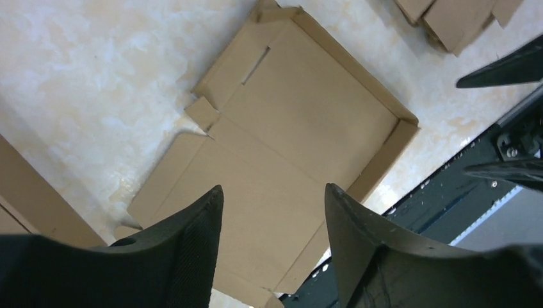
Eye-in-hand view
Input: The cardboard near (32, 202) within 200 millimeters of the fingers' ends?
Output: nope
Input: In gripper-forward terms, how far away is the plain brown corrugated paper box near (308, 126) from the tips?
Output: 16.6 centimeters
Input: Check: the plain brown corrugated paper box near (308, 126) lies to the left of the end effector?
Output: nope
